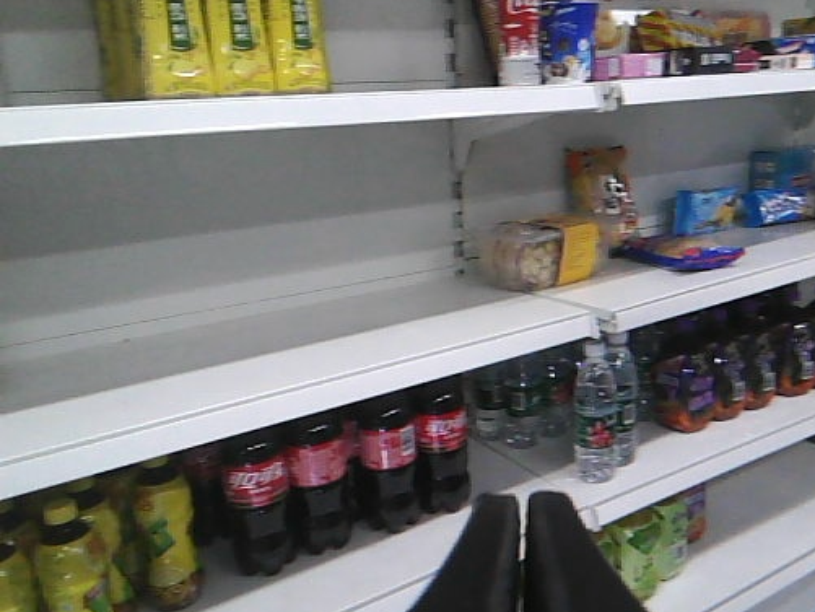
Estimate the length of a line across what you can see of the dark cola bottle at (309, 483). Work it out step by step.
True size ≈ 7.4 cm
Endpoints: (290, 485), (347, 481)
Size in pixels = √((347 − 290)² + (485 − 481)²) = 57 px
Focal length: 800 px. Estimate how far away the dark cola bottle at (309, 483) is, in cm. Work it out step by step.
Distance from the camera = focal length × true size ÷ size in pixels = 800 × 7.4 ÷ 57 = 103.9 cm
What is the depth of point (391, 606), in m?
1.004
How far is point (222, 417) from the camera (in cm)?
81.7
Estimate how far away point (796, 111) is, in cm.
180.5
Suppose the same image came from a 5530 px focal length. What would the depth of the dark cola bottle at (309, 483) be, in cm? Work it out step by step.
Distance from the camera = focal length × true size ÷ size in pixels = 5530 × 7.4 ÷ 57 = 717.9 cm
